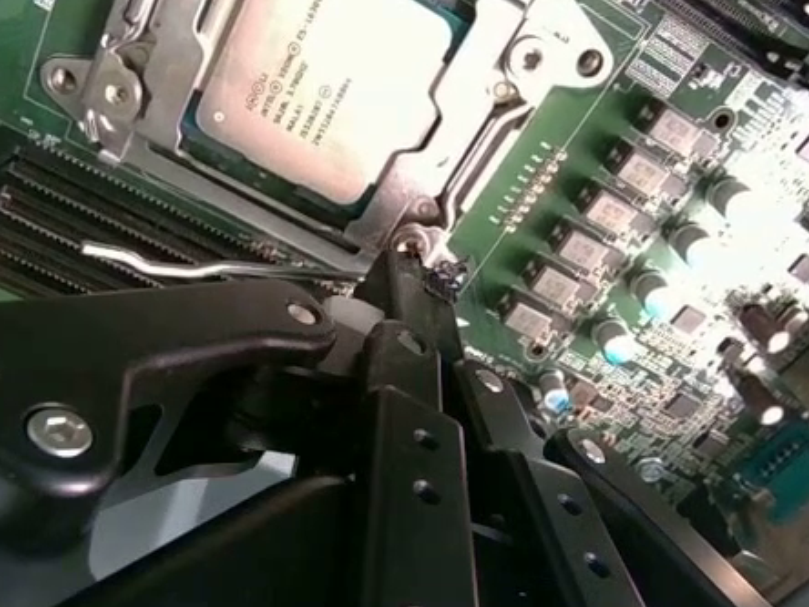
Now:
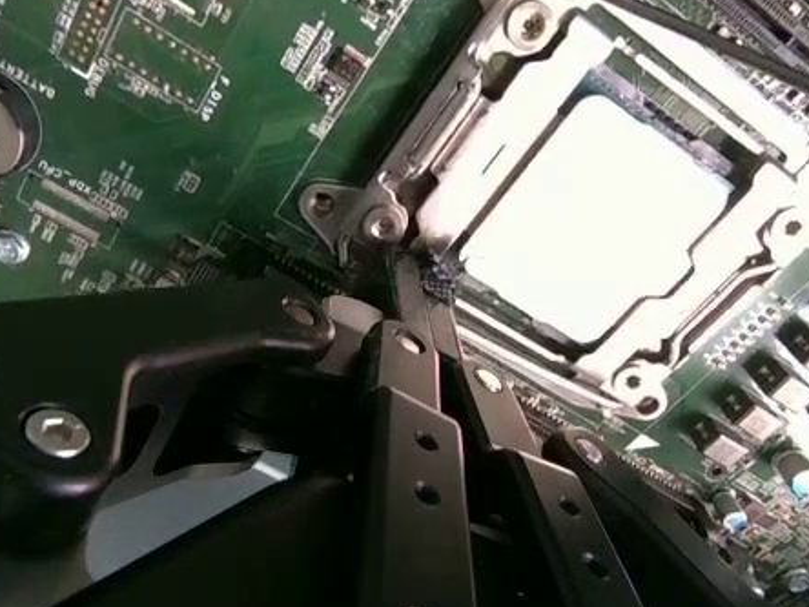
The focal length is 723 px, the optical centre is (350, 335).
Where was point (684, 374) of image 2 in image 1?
[472, 241]
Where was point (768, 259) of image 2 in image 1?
[519, 100]
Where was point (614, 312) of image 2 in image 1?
[371, 170]
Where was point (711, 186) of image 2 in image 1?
[432, 19]
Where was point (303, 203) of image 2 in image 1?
[45, 81]
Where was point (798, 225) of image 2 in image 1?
[537, 57]
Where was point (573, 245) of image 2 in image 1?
[307, 96]
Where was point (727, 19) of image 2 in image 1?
out of view
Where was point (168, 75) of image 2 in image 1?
out of view
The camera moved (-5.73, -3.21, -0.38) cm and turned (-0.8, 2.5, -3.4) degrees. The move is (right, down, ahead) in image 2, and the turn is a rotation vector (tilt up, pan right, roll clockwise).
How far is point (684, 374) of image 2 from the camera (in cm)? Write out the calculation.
Same point in image 1: (472, 241)
Lens distortion: small
Without the rotation = (472, 241) rotated by (0.8, -2.5, 3.4) degrees = (446, 238)
Parallax in x = 446 − 684 = -238 px
Pixels from centre = 446 − 350 = 96 px
Depth = (focal length × move right − pixels from centre × move ahead) / parallax = (723 × (-5.73) − 96 × (-0.38)) / (-238) = (-4142.79 − (-36.48)) / (-238) = -4106.31 / (-238) = 17.3 cm
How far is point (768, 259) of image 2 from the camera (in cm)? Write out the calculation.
Same point in image 1: (519, 100)
Lens distortion: small
Without the rotation = (519, 100) rotated by (0.8, -2.5, 3.4) degrees = (501, 101)
Parallax in x = 501 − 768 = -267 px
Pixels from centre = 501 − 350 = 151 px
Depth = (focal length × move right − pixels from centre × move ahead) / parallax = (723 × (-5.73) − 151 × (-0.38)) / (-267) = (-4142.79 − (-57.38)) / (-267) = -4085.41 / (-267) = 15.3 cm
